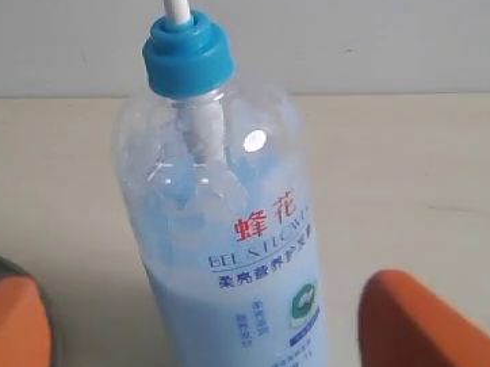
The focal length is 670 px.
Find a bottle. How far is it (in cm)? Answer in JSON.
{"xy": [219, 179], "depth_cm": 26.6}
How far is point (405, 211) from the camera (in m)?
0.456
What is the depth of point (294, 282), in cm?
30.2
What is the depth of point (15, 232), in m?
0.518
